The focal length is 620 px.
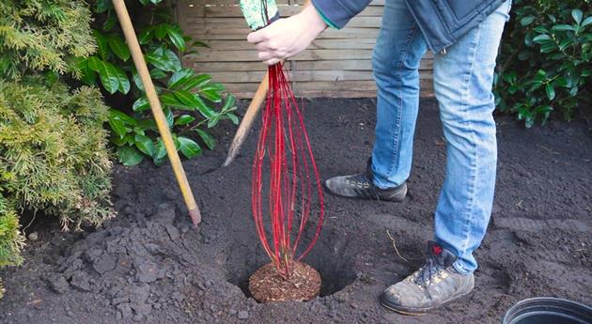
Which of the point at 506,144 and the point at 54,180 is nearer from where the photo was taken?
the point at 54,180

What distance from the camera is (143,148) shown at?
3.15m

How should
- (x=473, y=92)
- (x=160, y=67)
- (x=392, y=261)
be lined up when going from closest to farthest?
(x=473, y=92) < (x=392, y=261) < (x=160, y=67)

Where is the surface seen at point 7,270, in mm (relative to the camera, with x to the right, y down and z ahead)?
(-1129, 422, 2424)

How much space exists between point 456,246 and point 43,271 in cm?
160

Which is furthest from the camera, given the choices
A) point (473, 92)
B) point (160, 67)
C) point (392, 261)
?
point (160, 67)

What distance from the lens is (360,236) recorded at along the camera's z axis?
2.76 m

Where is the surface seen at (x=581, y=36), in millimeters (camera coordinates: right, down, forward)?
(1577, -696, 3430)

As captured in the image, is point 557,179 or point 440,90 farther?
point 557,179

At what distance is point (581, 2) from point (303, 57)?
5.44 ft

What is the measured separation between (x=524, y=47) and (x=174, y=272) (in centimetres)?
256

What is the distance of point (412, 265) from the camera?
260 cm

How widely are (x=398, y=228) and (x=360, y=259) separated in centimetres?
30

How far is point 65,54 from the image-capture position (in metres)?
2.51

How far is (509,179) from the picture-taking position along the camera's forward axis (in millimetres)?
3248

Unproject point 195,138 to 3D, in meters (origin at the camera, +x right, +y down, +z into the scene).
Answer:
(-0.56, -0.13, 3.50)

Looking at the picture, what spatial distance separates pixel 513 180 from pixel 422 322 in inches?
50.4

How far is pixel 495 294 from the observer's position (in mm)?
2404

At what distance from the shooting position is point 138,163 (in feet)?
10.5

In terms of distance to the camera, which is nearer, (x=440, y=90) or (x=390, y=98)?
(x=440, y=90)

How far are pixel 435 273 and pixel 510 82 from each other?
5.95ft

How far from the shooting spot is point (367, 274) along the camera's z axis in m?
2.52

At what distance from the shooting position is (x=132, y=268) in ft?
8.08
